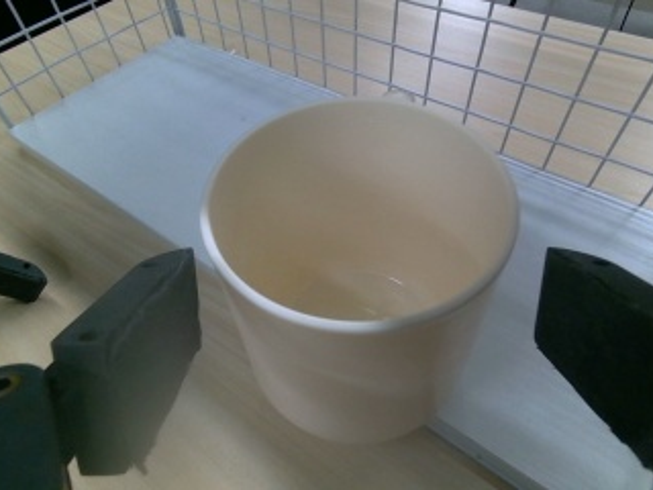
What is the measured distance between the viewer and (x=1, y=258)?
20.7cm

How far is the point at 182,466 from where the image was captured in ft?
0.57

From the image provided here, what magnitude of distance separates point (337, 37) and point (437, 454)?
1.090ft

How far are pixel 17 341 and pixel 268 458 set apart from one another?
5.43 inches

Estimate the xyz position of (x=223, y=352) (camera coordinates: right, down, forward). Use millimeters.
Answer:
(-48, 49, 205)

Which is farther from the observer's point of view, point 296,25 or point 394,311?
point 296,25

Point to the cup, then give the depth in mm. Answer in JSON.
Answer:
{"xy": [360, 270], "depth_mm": 193}

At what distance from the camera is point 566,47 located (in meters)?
0.36

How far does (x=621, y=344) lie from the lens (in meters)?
0.08

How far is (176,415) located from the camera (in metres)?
0.19

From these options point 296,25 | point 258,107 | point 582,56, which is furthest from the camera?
point 296,25

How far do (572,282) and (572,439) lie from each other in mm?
103

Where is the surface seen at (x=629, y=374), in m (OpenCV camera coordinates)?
(0.052, 0.022, 0.075)

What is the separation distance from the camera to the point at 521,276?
0.669ft

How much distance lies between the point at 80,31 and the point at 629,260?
0.48 metres

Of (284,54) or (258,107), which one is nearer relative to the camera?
(258,107)

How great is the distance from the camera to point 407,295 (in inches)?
7.33

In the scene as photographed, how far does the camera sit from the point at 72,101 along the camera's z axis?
0.32m
